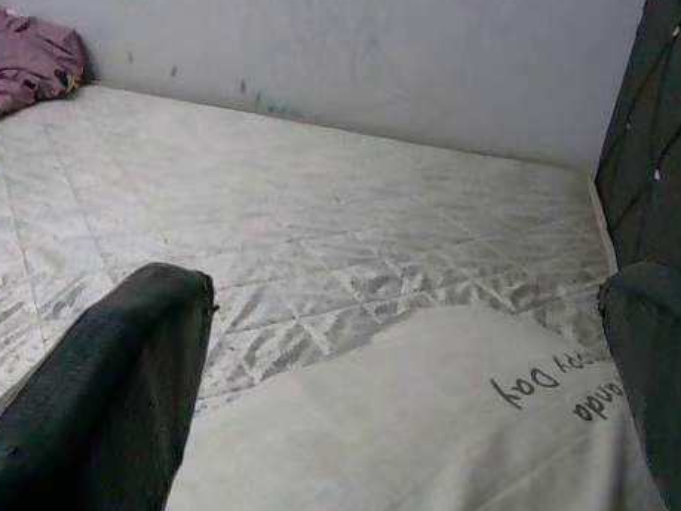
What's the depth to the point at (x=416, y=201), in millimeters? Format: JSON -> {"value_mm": 1086}
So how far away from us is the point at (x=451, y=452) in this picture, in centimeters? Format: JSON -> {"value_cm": 38}
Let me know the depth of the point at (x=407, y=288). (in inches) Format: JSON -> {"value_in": 33}
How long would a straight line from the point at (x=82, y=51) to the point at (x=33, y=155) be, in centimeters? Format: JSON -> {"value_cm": 49}
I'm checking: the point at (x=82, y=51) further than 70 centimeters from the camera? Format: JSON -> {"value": true}
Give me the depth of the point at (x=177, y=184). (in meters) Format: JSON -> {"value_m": 1.07}
